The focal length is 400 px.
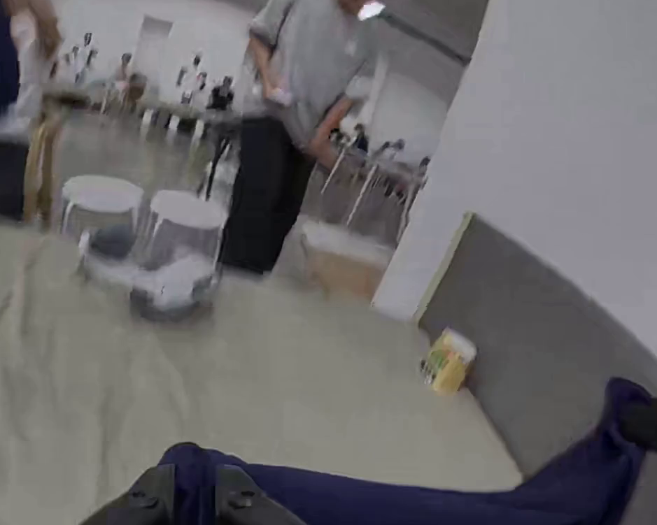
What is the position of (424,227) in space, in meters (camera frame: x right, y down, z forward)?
(0.383, -0.139, 1.575)

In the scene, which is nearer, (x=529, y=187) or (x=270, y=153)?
(x=529, y=187)

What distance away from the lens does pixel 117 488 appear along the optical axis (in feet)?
1.192

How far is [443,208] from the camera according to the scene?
4.876ft

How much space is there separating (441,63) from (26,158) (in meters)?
7.960

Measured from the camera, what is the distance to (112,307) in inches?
26.23

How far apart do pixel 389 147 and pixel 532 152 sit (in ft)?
21.652

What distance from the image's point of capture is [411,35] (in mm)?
6997

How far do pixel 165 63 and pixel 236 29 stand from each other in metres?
1.394

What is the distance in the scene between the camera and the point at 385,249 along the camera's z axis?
4.038 meters

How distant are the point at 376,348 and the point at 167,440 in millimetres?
616

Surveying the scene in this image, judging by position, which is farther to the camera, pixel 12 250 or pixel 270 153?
pixel 270 153

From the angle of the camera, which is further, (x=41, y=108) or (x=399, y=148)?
(x=399, y=148)

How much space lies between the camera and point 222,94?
656.9 centimetres

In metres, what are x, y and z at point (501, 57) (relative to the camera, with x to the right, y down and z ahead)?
(0.684, -0.741, 1.309)

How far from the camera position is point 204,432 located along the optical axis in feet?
1.673

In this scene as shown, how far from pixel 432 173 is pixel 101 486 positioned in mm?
1564

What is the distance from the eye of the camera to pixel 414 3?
6526 mm

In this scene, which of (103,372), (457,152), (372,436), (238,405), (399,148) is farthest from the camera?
(399,148)

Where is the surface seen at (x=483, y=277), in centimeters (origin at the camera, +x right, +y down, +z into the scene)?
(43.2, 3.1, 107.6)

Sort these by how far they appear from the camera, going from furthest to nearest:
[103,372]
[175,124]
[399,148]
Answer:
[399,148]
[175,124]
[103,372]

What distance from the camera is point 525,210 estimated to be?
1105 mm

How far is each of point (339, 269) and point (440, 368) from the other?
199.5cm
